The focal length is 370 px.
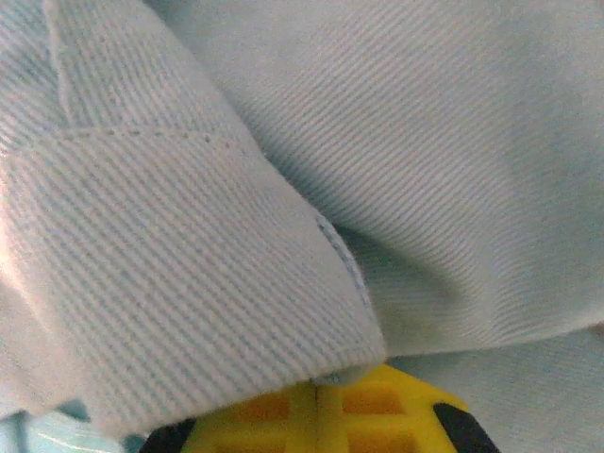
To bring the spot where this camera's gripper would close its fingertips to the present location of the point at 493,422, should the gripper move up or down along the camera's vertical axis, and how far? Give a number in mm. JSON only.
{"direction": "down", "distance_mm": 24}

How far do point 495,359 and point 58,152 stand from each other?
0.120 m

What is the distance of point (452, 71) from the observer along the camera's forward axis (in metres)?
0.078

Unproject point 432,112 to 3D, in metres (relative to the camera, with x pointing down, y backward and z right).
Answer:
(-0.024, -0.078, 0.027)

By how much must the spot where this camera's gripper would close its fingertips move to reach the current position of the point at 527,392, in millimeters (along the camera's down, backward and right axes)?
(14, -15, 64)

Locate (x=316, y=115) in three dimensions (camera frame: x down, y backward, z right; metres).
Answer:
(-0.023, -0.077, 0.002)

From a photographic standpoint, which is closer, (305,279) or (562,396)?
(305,279)

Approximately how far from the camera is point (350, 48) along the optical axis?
7.8 centimetres

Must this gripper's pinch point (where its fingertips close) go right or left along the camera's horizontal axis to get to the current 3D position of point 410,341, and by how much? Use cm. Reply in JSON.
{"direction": "right", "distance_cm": 2.6}

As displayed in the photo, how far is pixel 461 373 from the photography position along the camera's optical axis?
11.3cm

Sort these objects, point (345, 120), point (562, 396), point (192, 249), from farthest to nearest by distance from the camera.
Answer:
point (562, 396) > point (345, 120) > point (192, 249)

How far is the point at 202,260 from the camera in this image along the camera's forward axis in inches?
2.14

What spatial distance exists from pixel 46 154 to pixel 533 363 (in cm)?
12.8

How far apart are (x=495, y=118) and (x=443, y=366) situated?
0.245ft

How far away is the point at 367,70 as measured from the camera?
7.7 cm

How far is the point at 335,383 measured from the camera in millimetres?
68

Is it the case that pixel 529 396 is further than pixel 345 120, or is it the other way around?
pixel 529 396

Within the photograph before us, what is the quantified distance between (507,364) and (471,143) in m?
0.071

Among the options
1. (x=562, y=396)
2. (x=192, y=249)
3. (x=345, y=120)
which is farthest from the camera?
(x=562, y=396)

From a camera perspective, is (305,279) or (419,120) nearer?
(305,279)

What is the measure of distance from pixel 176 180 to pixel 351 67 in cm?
4.5

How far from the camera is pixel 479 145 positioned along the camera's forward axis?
0.258 feet

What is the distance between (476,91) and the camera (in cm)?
7.8

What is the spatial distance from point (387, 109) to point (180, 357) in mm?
60

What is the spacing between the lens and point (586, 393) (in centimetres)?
10.3

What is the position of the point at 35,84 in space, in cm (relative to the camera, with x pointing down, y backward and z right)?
(-2.2, -5.6, -4.2)

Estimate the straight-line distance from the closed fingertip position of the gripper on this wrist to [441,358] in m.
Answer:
0.045
